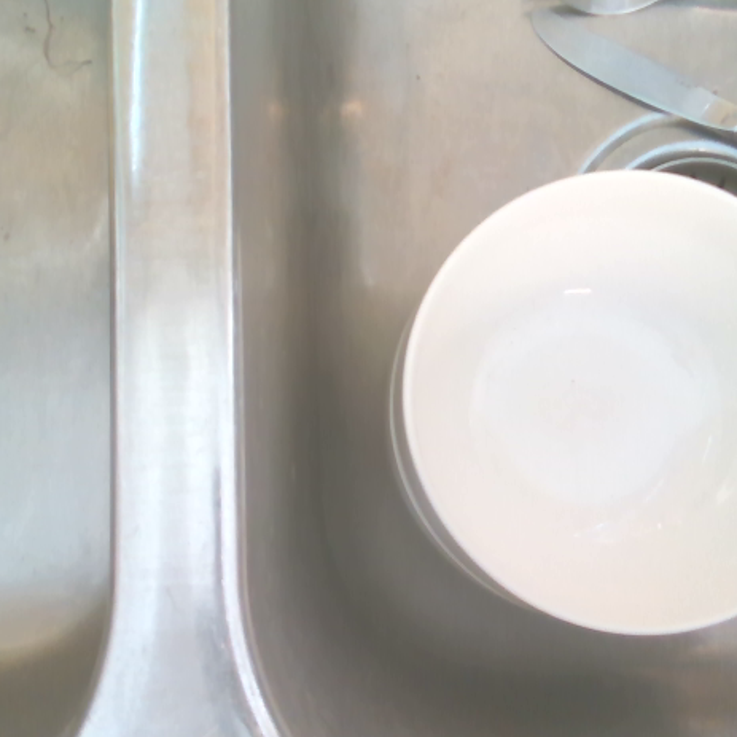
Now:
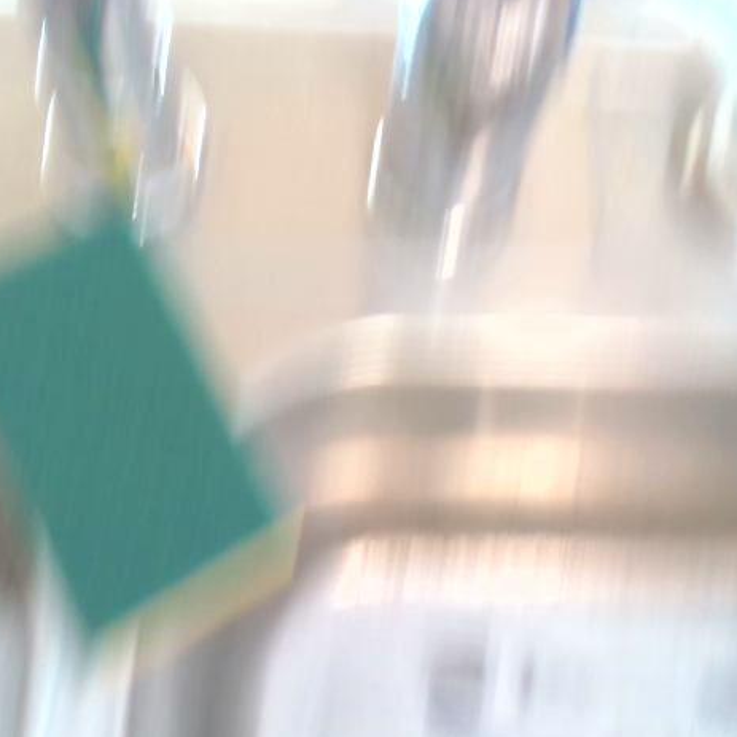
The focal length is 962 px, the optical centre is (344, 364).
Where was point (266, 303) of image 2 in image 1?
out of view
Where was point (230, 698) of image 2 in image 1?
[322, 19]
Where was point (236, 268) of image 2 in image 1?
out of view
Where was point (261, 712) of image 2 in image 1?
[356, 33]
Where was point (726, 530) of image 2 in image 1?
out of view
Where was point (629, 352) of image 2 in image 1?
out of view
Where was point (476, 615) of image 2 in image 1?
out of view
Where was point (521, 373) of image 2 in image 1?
out of view
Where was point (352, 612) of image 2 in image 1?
out of view
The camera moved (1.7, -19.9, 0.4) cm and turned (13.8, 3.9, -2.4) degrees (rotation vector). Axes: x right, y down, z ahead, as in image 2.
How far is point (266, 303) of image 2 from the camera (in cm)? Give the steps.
In image 1: out of view, so can't triangulate
Depth by eye ~ 41.4 cm
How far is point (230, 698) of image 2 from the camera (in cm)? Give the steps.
In image 1: (322, 19)
Lens distortion: small
Without the rotation = (322, 19) rotated by (-13.8, -3.9, 2.4) degrees = (268, 261)
Shift in y = 261 - 698 = -437 px
Pixels from centre = 261 - 364 = -103 px
Depth = (focal length * move down - pixels from centre * move ahead) / shift = (962 * (-19.9) - (-103) * 0.4) / (-437) = (-19143.8 - (-41.2)) / (-437) = -19102.6 / (-437) = 43.7 cm
